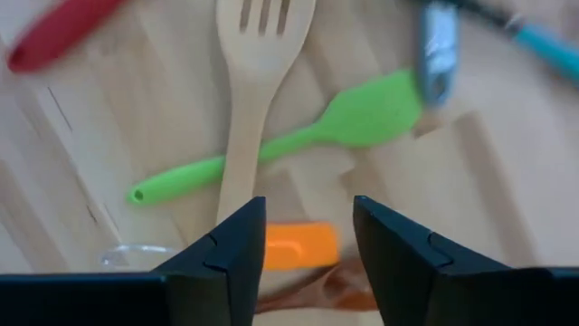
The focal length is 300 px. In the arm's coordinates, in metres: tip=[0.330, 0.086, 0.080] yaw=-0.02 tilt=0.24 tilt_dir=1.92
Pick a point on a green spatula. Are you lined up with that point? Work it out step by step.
Green spatula: pixel (298, 136)
Going straight down, the gripper lands at: (315, 171)
Offset right in the image ~ -0.010 m
Offset up in the image ~ 0.023 m
Image right, in the arm's axes = (cos(yaw), sin(yaw)) = (cos(-0.02), sin(-0.02)) = (1.000, -0.020)
Image up, in the arm's axes = (-sin(yaw), cos(yaw)) = (0.020, 1.000)
Move = offset right * image right + offset up * image up = -0.010 * (1.000, -0.020) + 0.023 * (0.020, 1.000) = (-0.010, 0.023) m
New position = tip + move = (0.330, 0.086) + (-0.010, 0.023) = (0.320, 0.109) m
Distance to move = sqrt((-0.010)**2 + 0.023**2) = 0.025 m
Lined up (within 0.02 m)? 0.025 >= 0.02, so no
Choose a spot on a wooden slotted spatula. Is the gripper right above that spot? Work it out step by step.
Wooden slotted spatula: pixel (249, 81)
Going straight down, the gripper lands at: (315, 171)
Offset right in the image ~ -0.043 m
Offset up in the image ~ 0.058 m
Image right, in the arm's axes = (cos(yaw), sin(yaw)) = (cos(-0.02), sin(-0.02)) = (1.000, -0.020)
Image up, in the arm's axes = (-sin(yaw), cos(yaw)) = (0.020, 1.000)
Move = offset right * image right + offset up * image up = -0.043 * (1.000, -0.020) + 0.058 * (0.020, 1.000) = (-0.042, 0.059) m
New position = tip + move = (0.330, 0.086) + (-0.042, 0.059) = (0.288, 0.145) m
Distance to move = sqrt((-0.042)**2 + 0.059**2) = 0.072 m
Lined up (within 0.02 m)? 0.072 >= 0.02, so no
